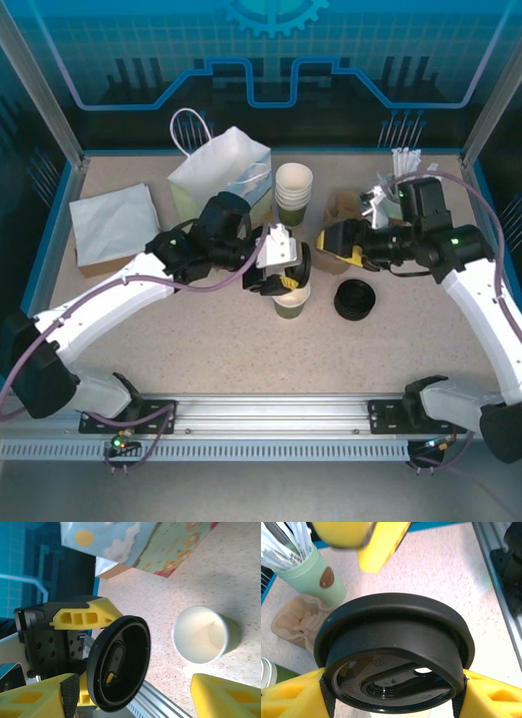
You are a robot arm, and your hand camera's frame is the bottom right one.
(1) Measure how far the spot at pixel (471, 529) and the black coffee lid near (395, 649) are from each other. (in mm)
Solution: 568 millimetres
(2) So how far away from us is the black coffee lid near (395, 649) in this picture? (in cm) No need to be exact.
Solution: 6 centimetres
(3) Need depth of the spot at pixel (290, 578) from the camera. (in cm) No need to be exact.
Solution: 34 centimetres
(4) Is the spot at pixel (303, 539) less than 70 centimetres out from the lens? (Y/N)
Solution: Y
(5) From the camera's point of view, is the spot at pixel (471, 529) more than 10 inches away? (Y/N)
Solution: Y
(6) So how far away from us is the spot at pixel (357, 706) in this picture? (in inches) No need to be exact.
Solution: 4 inches
